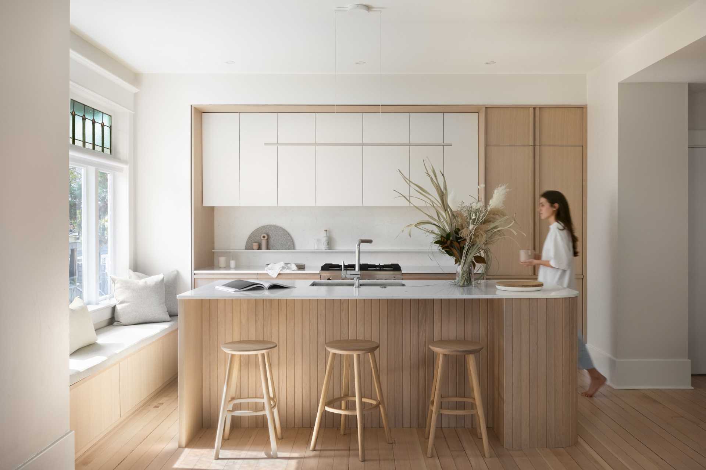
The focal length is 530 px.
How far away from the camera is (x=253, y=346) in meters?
3.02

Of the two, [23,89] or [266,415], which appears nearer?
[23,89]

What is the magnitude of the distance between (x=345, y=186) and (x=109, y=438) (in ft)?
9.95

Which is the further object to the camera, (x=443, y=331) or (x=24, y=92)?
(x=443, y=331)

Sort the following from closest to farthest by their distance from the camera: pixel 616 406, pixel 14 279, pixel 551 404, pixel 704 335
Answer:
pixel 14 279 < pixel 551 404 < pixel 616 406 < pixel 704 335

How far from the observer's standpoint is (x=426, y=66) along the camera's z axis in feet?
15.8

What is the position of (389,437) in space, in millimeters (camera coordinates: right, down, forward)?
(217, 1198, 3117)

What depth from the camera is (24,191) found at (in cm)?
240

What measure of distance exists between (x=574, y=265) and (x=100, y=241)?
3.93 meters

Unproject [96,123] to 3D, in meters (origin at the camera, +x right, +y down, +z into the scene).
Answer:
(-2.20, -0.95, 4.50)

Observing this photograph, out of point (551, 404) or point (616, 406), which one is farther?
point (616, 406)

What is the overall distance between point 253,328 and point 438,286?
4.00 ft

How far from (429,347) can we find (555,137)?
2871 mm

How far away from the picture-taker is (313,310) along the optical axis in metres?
3.38

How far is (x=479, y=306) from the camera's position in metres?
3.37

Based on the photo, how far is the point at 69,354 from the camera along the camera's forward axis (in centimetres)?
303

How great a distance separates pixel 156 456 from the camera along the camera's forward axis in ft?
9.75

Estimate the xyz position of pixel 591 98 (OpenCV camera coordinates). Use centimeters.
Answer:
(222, -127, 490)

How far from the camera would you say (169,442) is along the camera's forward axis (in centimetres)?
319

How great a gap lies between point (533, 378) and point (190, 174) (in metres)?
3.54

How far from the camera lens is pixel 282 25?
12.6 feet

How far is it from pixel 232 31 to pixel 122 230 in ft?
7.00

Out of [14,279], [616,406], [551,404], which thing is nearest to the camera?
[14,279]
